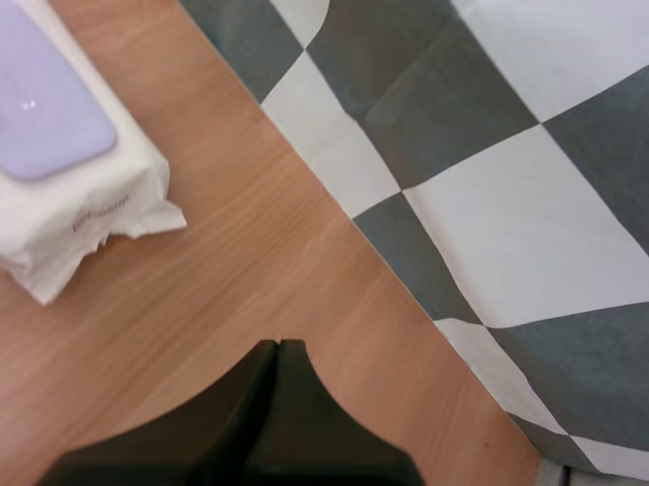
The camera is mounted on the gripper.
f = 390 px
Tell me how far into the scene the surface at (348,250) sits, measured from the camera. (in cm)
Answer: It's about 43 centimeters away.
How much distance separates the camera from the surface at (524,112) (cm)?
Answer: Its depth is about 23 centimeters.
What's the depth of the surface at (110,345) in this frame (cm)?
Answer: Maybe 29 centimeters.
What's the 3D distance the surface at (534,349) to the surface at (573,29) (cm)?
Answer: Just about 28 centimeters.
